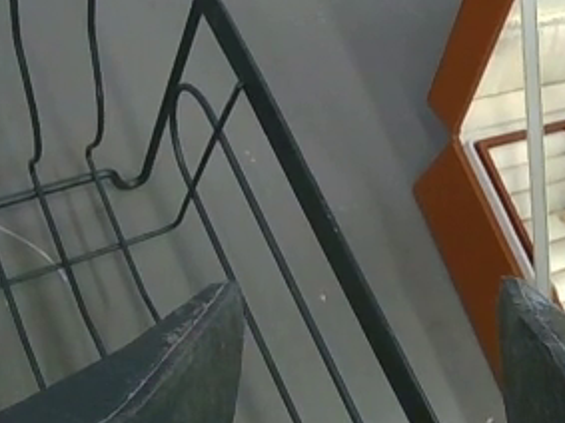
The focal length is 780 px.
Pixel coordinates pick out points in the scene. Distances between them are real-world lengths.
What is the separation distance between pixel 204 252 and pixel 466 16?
17.2 centimetres

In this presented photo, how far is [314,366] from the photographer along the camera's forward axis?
38.6 centimetres

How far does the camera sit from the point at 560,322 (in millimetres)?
116

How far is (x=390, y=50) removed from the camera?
18.87 inches

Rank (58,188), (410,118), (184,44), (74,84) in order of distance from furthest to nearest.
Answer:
(410,118), (74,84), (58,188), (184,44)

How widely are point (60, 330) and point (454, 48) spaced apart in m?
0.226

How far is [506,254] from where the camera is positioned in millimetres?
371

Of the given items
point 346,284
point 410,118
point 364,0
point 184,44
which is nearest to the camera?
point 346,284

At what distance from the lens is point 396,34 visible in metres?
0.485

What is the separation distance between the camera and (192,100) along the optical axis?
0.431 metres

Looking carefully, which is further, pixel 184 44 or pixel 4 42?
pixel 4 42

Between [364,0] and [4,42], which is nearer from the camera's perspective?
[4,42]

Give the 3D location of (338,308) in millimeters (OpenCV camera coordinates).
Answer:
(29, 50, 403)

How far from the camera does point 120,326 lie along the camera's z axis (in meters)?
0.374

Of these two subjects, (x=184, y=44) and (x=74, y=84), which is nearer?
(x=184, y=44)

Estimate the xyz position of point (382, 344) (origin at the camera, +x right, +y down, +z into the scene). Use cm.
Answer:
(3.1, 4.1, 24.0)

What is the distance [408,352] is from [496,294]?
2.14 inches

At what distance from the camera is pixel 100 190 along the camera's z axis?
0.375m

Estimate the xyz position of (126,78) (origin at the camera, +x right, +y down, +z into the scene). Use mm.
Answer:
(-82, -71, 427)

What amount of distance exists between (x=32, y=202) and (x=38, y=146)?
6.3 centimetres

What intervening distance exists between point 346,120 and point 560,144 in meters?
0.121

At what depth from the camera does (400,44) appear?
48.3cm

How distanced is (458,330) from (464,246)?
4.6cm
